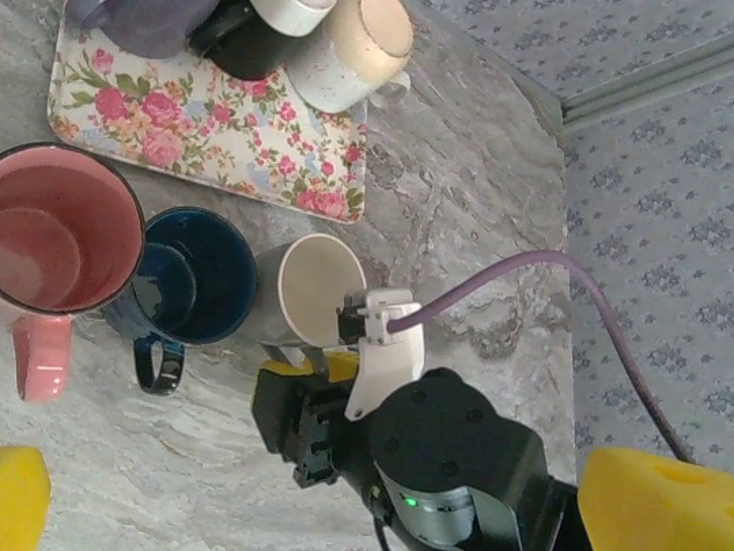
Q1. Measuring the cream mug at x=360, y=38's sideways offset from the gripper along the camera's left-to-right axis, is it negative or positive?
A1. Positive.

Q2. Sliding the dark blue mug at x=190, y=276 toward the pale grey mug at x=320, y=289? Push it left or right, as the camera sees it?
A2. Right.

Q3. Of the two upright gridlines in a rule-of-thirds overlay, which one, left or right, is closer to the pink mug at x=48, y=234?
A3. Left.

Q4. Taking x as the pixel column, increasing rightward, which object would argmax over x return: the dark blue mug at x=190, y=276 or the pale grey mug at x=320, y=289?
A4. The pale grey mug.

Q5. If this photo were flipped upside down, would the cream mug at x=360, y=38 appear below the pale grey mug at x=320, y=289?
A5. Yes.

